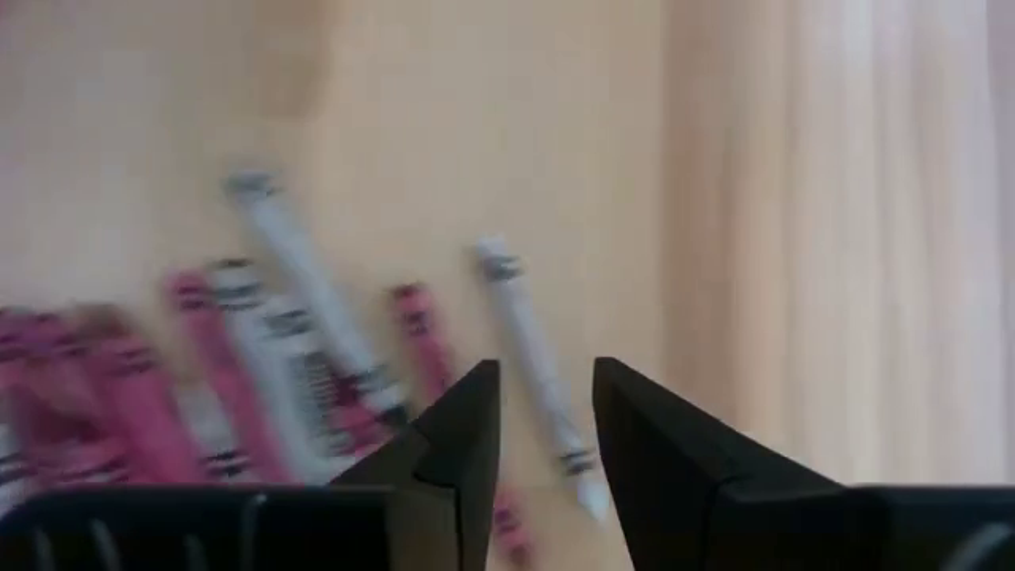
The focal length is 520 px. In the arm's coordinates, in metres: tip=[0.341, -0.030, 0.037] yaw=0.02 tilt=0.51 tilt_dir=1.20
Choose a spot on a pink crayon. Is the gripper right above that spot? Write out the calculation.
Pink crayon: pixel (414, 300)
Where the gripper would land: (508, 367)
Offset right in the picture ~ -0.029 m
Offset up in the picture ~ 0.019 m
Picture right, in the arm's axes = (cos(yaw), sin(yaw)) = (cos(0.02), sin(0.02)) = (1.000, 0.020)
Picture up, in the arm's axes = (-sin(yaw), cos(yaw)) = (-0.020, 1.000)
Move = offset right * picture right + offset up * picture up = -0.029 * (1.000, 0.020) + 0.019 * (-0.020, 1.000) = (-0.029, 0.018) m
Target = tip + move = (0.341, -0.030) + (-0.029, 0.018) = (0.312, -0.012) m
Length of the move = sqrt((-0.029)**2 + 0.018**2) = 0.034 m
Lined up (within 0.02 m)? 0.034 >= 0.02, so no
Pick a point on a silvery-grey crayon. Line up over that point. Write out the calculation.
Silvery-grey crayon: pixel (501, 268)
Where the gripper would land: (508, 367)
Offset right in the picture ~ -0.002 m
Offset up in the picture ~ 0.029 m
Picture right, in the arm's axes = (cos(yaw), sin(yaw)) = (cos(0.02), sin(0.02)) = (1.000, 0.020)
Picture up, in the arm's axes = (-sin(yaw), cos(yaw)) = (-0.020, 1.000)
Move = offset right * picture right + offset up * picture up = -0.002 * (1.000, 0.020) + 0.029 * (-0.020, 1.000) = (-0.003, 0.029) m
Target = tip + move = (0.341, -0.030) + (-0.003, 0.029) = (0.338, -0.001) m
Length of the move = sqrt((-0.003)**2 + 0.029**2) = 0.029 m
Lined up already (within 0.02 m)? 0.029 >= 0.02, so no
